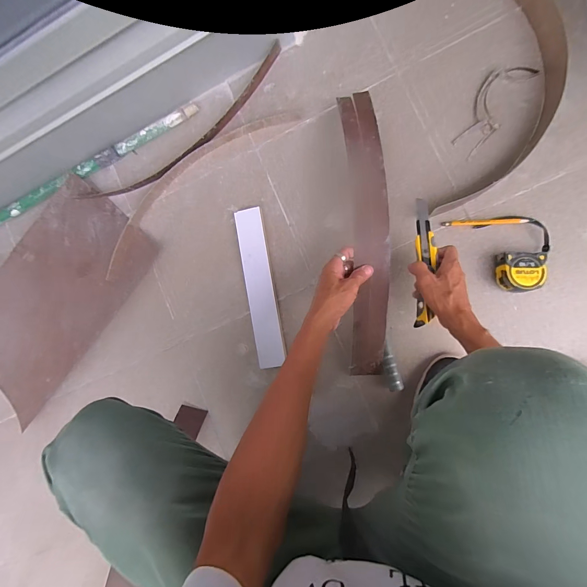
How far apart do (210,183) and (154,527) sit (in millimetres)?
574

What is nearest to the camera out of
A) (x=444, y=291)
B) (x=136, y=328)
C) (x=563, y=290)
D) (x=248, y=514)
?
(x=248, y=514)

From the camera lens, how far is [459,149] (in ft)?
1.881

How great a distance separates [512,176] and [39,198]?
0.955 m

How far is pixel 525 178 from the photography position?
548mm

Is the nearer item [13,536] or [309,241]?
[309,241]

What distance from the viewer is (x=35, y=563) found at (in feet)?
2.316

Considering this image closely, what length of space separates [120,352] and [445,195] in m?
0.718

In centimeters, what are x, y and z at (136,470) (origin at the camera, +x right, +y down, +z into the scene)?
(-16.3, 18.4, 32.6)

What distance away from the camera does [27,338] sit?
0.720 metres

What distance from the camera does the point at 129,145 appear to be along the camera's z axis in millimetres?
674

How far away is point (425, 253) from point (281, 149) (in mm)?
347

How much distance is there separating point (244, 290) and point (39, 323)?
19.16 inches

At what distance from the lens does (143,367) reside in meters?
0.654

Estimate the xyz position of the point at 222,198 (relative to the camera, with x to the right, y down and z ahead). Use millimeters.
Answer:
(-145, -196, 647)

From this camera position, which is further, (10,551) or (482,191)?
(10,551)

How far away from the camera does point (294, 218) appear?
62.0 centimetres

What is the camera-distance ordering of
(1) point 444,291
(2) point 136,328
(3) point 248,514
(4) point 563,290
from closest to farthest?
1. (3) point 248,514
2. (1) point 444,291
3. (4) point 563,290
4. (2) point 136,328

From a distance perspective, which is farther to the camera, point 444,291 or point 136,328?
point 136,328

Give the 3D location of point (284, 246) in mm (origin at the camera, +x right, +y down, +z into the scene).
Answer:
(-17, -92, 622)

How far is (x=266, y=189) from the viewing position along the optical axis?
63.3 centimetres

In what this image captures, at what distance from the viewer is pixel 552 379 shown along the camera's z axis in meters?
0.174

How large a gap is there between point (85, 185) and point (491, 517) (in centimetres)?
85.1
